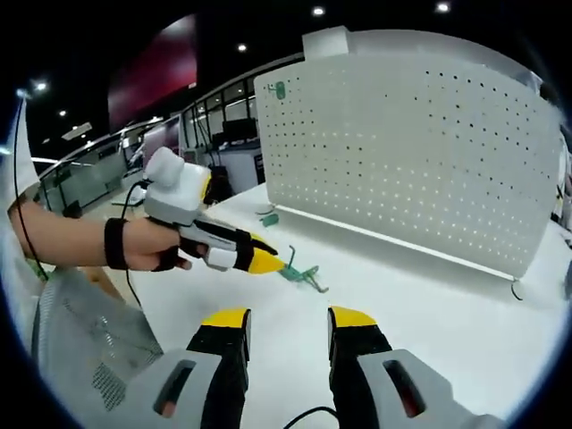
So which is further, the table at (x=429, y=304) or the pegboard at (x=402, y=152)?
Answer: pegboard
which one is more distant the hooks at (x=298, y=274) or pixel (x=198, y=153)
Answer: pixel (x=198, y=153)
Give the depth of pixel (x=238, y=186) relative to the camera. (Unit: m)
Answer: 2.551
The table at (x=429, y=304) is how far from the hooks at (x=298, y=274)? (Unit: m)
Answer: 0.219
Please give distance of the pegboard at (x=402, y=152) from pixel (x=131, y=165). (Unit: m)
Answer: 4.982
